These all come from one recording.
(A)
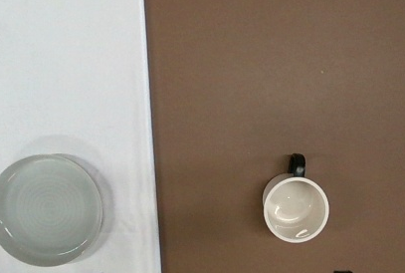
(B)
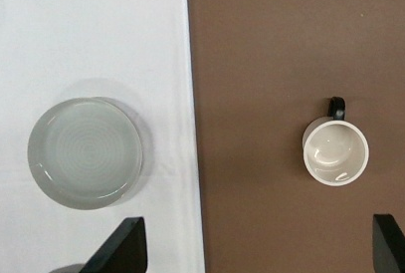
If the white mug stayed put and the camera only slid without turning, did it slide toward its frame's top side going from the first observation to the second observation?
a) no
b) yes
a
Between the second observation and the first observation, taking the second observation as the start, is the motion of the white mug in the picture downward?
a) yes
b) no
a
